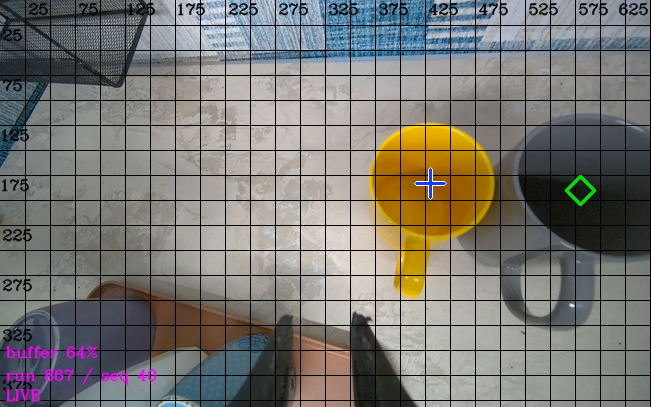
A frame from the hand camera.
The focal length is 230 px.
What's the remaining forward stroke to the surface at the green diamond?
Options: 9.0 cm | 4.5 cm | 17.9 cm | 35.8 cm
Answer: 9.0 cm
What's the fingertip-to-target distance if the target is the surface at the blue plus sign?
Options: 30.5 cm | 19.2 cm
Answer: 19.2 cm
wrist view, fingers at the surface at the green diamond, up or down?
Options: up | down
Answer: up
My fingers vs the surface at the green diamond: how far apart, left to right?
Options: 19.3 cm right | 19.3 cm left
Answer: 19.3 cm right
